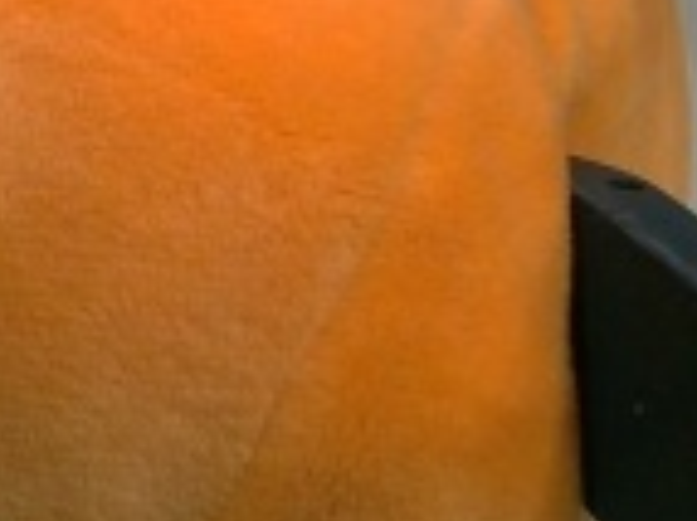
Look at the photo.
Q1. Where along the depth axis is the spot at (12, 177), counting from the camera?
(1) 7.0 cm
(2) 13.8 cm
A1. 1

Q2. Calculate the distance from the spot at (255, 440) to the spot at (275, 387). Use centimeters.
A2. 0.4 cm

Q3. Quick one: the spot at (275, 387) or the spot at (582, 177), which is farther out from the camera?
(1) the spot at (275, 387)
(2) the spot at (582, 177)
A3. 2

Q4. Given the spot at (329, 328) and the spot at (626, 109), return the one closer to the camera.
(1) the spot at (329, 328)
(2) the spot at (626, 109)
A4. 1

